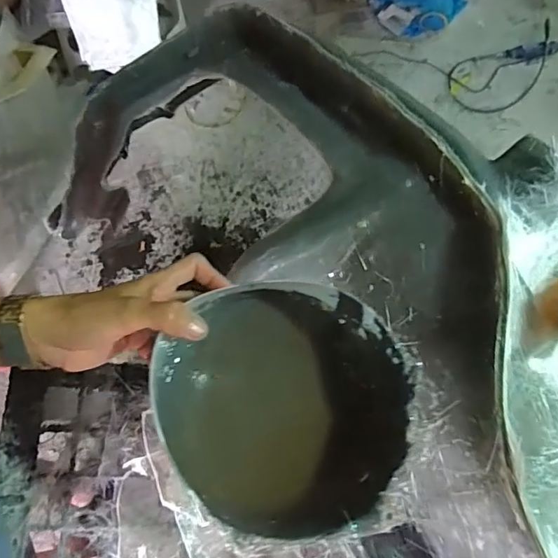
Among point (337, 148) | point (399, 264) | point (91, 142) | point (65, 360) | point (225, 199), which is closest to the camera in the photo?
point (65, 360)

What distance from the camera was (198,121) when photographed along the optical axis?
1773mm

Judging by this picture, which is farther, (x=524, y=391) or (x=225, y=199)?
(x=225, y=199)

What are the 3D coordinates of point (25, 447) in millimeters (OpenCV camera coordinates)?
(-299, 199, 603)

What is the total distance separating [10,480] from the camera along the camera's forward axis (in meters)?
0.587

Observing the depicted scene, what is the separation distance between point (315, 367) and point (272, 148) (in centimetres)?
133.4

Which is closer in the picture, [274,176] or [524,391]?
[524,391]

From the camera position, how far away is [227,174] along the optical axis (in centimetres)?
165.2

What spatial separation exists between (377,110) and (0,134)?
3.507ft

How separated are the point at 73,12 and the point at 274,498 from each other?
144.4cm

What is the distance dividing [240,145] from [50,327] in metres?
1.425

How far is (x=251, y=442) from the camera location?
17.20 inches

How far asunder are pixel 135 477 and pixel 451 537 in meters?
0.356

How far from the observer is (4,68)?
1.487 meters

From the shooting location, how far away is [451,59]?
73.18 inches

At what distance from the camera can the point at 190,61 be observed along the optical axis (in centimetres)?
67.7

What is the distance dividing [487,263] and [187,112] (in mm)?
1499

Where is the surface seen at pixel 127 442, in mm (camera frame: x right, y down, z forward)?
(-186, 199, 627)

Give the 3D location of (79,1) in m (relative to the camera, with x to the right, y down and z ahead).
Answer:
(-0.534, -0.742, 1.358)

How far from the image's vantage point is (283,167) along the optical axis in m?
1.623

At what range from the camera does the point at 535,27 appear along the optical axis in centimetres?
195.2

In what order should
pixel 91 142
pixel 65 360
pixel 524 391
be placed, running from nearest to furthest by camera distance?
pixel 65 360, pixel 524 391, pixel 91 142

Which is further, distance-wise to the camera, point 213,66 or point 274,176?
point 274,176
